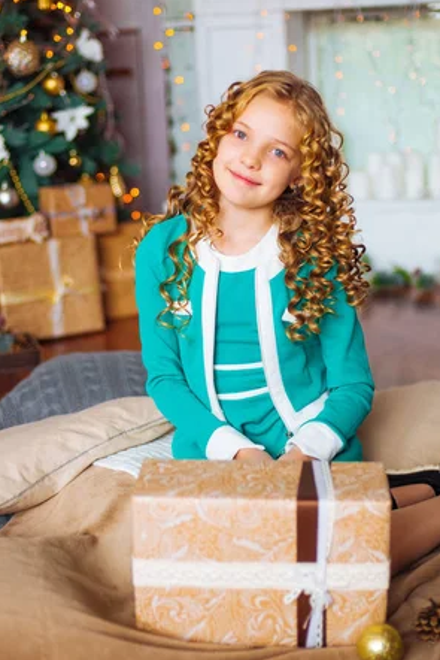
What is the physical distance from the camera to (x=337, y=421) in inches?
82.7

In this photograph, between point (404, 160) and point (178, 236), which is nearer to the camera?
point (178, 236)

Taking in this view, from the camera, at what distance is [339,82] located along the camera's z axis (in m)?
5.83

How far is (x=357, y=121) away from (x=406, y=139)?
29cm

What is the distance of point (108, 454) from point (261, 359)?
45cm

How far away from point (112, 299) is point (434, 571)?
10.1 ft

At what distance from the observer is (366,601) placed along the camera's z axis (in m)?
1.70

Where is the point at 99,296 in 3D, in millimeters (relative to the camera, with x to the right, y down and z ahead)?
(-534, -149, 4763)

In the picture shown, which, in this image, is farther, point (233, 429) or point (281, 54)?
point (281, 54)

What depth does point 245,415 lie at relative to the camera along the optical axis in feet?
7.13

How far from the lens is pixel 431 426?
8.21 feet

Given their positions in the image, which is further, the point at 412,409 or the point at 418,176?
the point at 418,176

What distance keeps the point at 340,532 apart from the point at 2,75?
342 centimetres

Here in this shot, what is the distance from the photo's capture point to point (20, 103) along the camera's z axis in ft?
14.7

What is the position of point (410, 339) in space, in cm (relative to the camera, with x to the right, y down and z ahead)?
(78, 4, 439)

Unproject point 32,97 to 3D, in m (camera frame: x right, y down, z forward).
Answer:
(-0.79, -0.97, 4.50)

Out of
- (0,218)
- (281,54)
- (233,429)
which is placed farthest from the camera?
(281,54)

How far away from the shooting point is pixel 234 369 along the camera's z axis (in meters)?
2.19

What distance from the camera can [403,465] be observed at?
243 cm

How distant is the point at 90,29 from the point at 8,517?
2919mm

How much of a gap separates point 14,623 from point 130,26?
435cm

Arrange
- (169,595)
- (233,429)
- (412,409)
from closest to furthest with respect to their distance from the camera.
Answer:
1. (169,595)
2. (233,429)
3. (412,409)

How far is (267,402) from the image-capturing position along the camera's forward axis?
2184mm
